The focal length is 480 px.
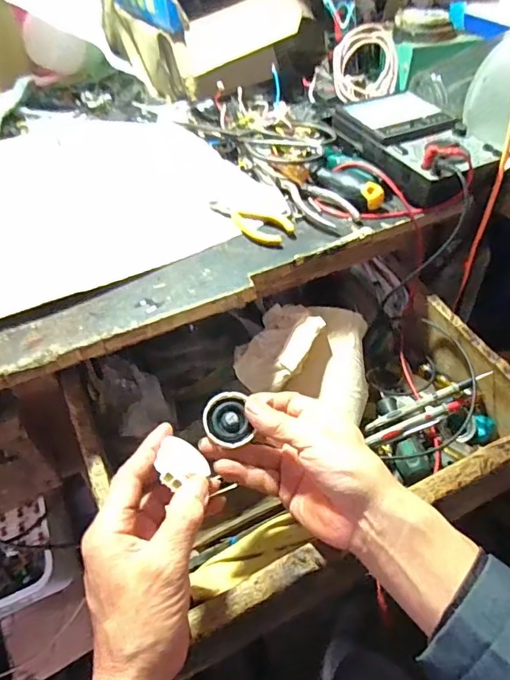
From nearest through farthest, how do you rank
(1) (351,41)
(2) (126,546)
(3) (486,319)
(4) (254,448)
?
(2) (126,546) → (4) (254,448) → (1) (351,41) → (3) (486,319)

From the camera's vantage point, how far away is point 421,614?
313 mm

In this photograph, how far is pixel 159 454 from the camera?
0.341m

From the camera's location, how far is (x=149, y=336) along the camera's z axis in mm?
407

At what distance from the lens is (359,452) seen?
0.350 metres

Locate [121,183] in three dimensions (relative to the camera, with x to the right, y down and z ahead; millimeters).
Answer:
(-150, -177, 546)

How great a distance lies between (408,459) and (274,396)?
0.155 metres

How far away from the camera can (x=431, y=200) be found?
486 millimetres

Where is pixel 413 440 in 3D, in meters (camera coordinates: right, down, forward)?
(0.159, 0.100, 0.484)

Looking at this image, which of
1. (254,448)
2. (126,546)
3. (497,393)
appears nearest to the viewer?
(126,546)

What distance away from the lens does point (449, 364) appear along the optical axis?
52.7 cm

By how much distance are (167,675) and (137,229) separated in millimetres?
390

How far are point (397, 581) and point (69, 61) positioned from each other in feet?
2.473

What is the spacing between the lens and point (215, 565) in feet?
1.406

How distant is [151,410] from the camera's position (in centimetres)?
48.2

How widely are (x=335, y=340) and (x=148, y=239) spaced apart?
0.714ft

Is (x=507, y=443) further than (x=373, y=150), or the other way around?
(x=373, y=150)

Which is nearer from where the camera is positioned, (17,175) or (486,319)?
(17,175)

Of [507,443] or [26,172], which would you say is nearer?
[507,443]

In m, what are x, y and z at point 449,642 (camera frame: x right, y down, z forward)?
(0.120, 0.187, 0.298)

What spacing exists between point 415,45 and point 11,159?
51.6cm

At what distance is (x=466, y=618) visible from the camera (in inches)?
11.67

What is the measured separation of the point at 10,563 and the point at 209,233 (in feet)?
2.066
